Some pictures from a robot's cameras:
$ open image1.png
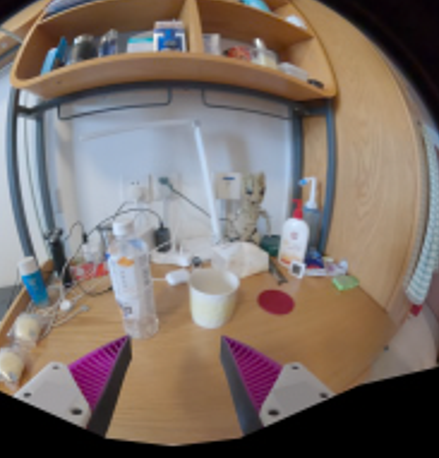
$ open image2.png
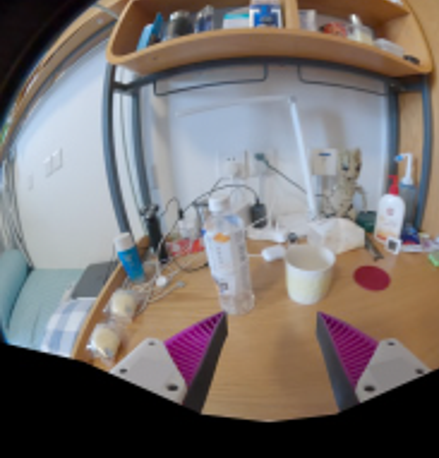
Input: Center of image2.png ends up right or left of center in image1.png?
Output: Left.
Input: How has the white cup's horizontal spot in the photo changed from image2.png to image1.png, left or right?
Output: Left.
